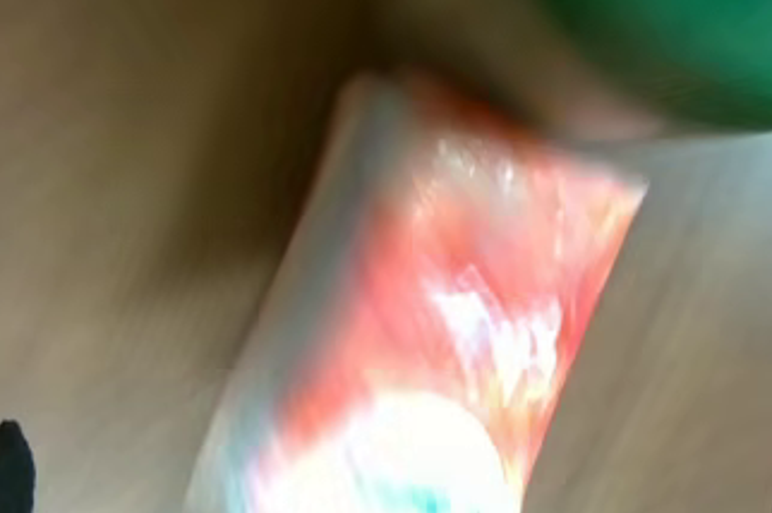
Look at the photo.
The horizontal offset in the image from the tool tip to the red-orange snack packet at x=382, y=418 is 4 millimetres left.
The approach-axis offset between the TCP and the red-orange snack packet at x=382, y=418 is 30 millimetres.
